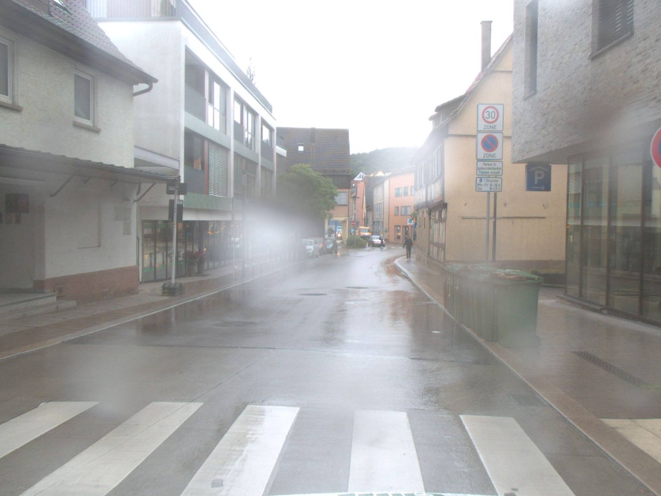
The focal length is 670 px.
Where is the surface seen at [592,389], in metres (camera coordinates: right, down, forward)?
(2.96, 1.52, 7.47)

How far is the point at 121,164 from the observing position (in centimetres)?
1840

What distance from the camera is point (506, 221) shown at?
2988 cm

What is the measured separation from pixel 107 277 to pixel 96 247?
2.66ft

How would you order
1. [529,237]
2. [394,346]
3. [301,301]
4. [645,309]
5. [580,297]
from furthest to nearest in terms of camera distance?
1. [529,237]
2. [301,301]
3. [580,297]
4. [645,309]
5. [394,346]

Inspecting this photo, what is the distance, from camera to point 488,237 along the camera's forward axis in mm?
29947

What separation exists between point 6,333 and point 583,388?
30.7 ft

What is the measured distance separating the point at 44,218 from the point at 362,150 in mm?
7028

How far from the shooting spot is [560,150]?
15831 millimetres

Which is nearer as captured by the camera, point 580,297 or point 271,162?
point 580,297

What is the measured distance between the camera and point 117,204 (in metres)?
18.2

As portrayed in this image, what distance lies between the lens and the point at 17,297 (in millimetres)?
14571

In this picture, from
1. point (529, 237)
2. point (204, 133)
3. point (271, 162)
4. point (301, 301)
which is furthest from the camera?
point (271, 162)

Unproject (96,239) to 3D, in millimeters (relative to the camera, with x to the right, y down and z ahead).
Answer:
(-5876, -201, 17117)

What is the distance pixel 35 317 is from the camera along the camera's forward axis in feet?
43.6

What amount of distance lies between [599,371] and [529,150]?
742cm

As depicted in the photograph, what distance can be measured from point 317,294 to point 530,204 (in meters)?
14.1

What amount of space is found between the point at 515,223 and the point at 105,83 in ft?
62.3

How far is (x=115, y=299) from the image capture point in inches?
705

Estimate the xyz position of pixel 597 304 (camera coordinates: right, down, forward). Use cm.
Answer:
(602, 122, 1491)

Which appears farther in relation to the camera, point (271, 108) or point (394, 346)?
point (271, 108)

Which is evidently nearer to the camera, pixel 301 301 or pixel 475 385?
pixel 475 385

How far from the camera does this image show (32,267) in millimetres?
14664
